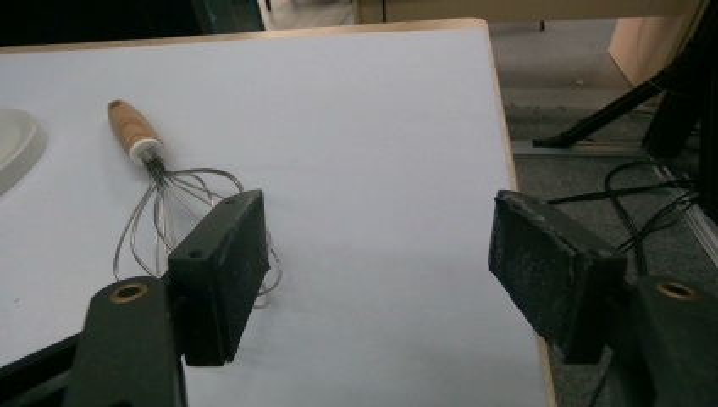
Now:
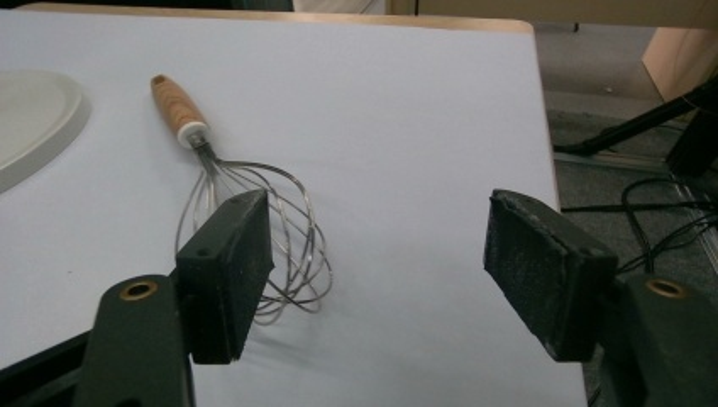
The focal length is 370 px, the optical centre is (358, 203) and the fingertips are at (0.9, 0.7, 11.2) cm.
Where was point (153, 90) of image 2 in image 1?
[109, 115]
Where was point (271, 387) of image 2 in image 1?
[221, 391]
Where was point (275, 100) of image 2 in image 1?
[232, 113]
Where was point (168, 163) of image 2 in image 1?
[122, 183]
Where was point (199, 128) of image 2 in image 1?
[151, 144]
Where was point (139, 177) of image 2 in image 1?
[92, 198]
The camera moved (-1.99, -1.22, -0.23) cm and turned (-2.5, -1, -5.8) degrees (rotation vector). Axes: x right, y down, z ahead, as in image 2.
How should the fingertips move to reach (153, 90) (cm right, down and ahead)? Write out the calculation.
In image 1: (109, 115)
Lens distortion: small
Corrected for the turn = (109, 115) rotated by (2.5, 1, 5.8) degrees = (126, 74)
Shift in x = 126 - 153 = -27 px
Pixels from centre = 126 - 358 = -232 px
Depth = (focal length * move right - pixels from centre * move ahead) / shift = (370 * (-1.99) - (-232) * (-0.23)) / (-27) = (-736.3 - 53.36) / (-27) = -789.66 / (-27) = 29.2 cm
Right of the camera ~ -16.4 cm
Down from the camera ~ -9.0 cm
From the fingertips = (right, down, depth) - fingertips = (-16.4, -9.0, 29.2) - (0.9, 0.7, 11.2) = (-17.3, -9.7, 18.0) cm
Between the fingers? no
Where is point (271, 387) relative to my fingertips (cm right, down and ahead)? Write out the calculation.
In image 1: (221, 391)
Lens distortion: small
Corrected for the turn = (221, 391) rotated by (2.5, 1, 5.8) degrees = (214, 356)
Shift in x = 214 - 271 = -57 px
Pixels from centre = 214 - 358 = -144 px
Depth = (focal length * move right - pixels from centre * move ahead) / shift = (370 * (-1.99) - (-144) * (-0.23)) / (-57) = (-736.3 - 33.12) / (-57) = -769.42 / (-57) = 13.5 cm
Right of the camera = (x - centre x) * depth / focal length = (271 - 358) * 13.5 / 370 = -3.2 cm
Down from the camera = (y - centre y) * depth / focal length = (387 - 203) * 13.5 / 370 = 6.7 cm
From the fingertips = (right, down, depth) - fingertips = (-3.2, 6.7, 13.5) - (0.9, 0.7, 11.2) = (-4.1, 6.0, 2.3) cm
Between the fingers? no
